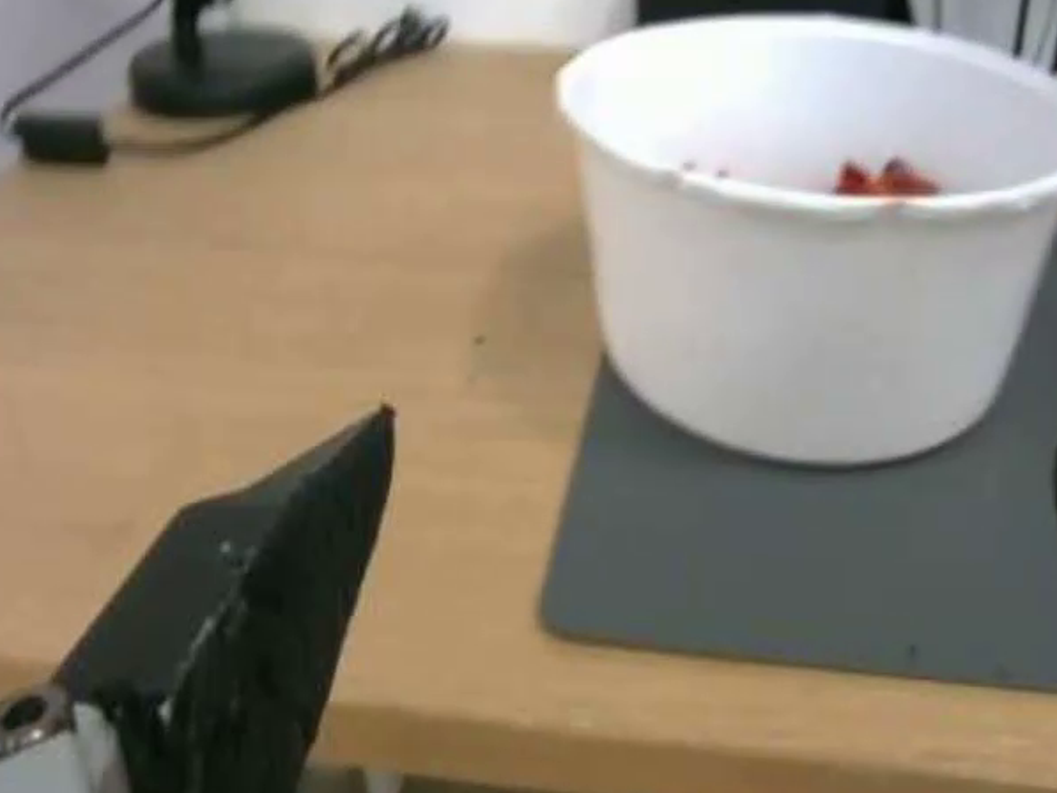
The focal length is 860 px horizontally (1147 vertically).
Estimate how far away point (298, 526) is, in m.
0.100
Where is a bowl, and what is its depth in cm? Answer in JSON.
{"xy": [806, 324], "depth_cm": 31.5}
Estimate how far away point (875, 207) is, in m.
0.284
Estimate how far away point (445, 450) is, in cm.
37.0
